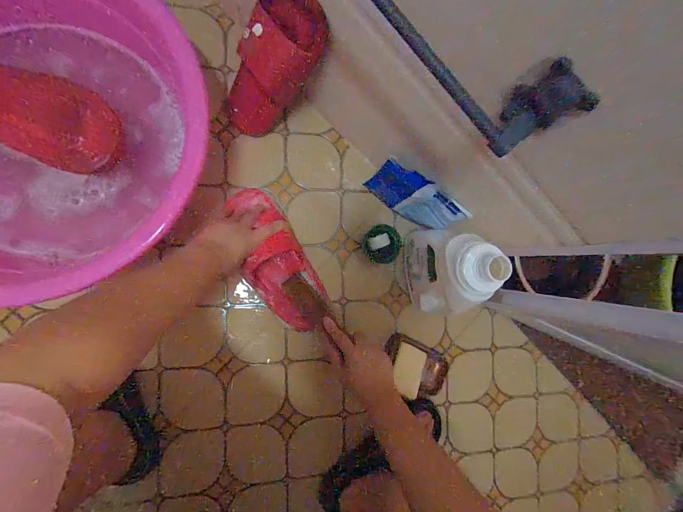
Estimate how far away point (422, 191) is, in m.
0.519
